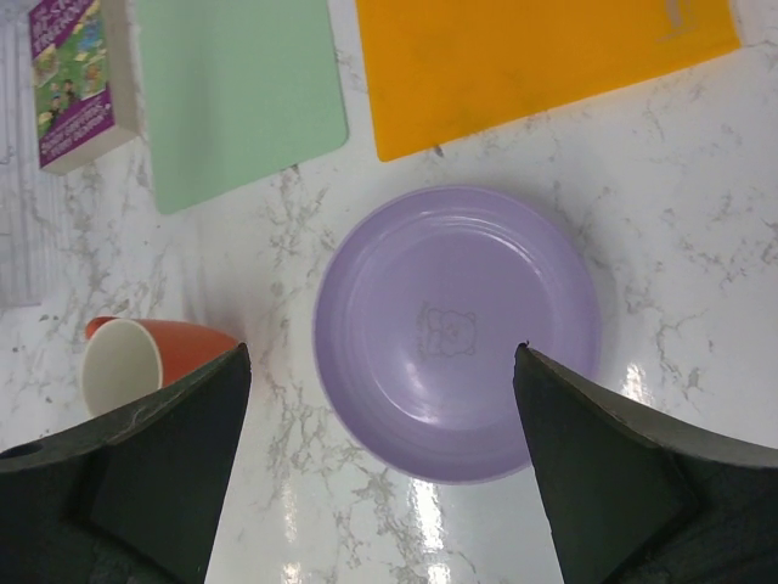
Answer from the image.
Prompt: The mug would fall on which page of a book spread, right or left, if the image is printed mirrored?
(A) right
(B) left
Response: (A) right

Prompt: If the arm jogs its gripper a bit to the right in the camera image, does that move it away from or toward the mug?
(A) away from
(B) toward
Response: (A) away from

